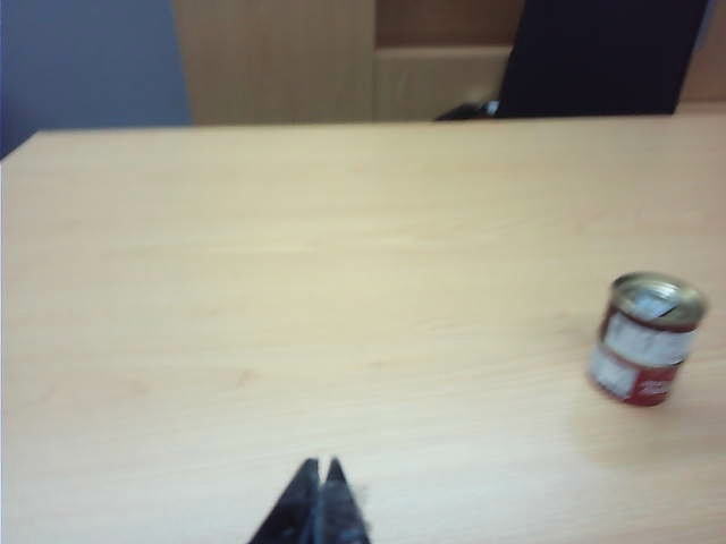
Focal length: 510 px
Input: At what distance from the camera does the point at (x=100, y=339) appear?
Output: 15.8 inches
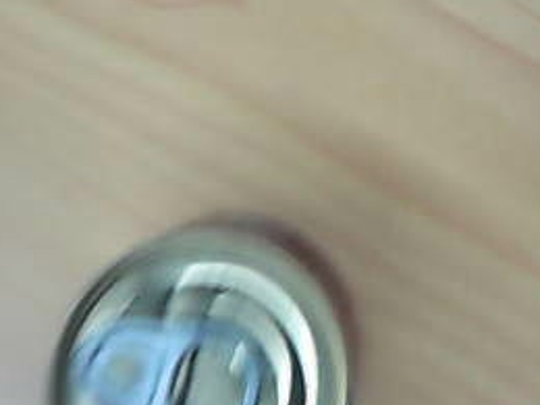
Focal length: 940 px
Input: At what distance from the camera does the point at (x=420, y=271) appear?
Output: 8.1 inches
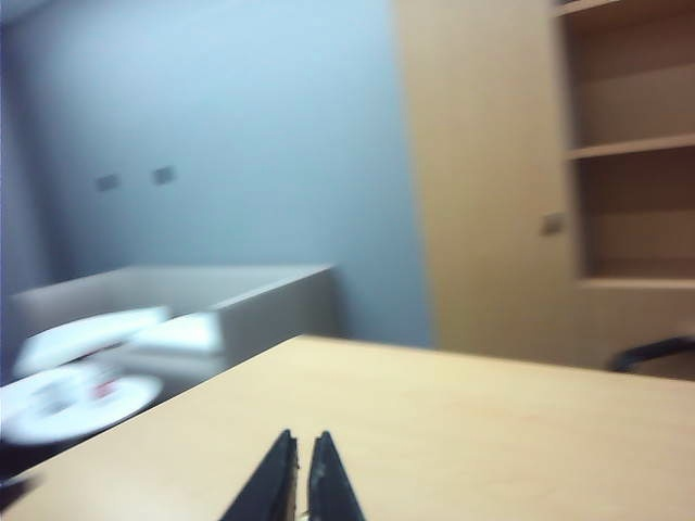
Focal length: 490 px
Input: At what distance from the camera does the point at (x=655, y=443) appear?
Output: 28.0 inches
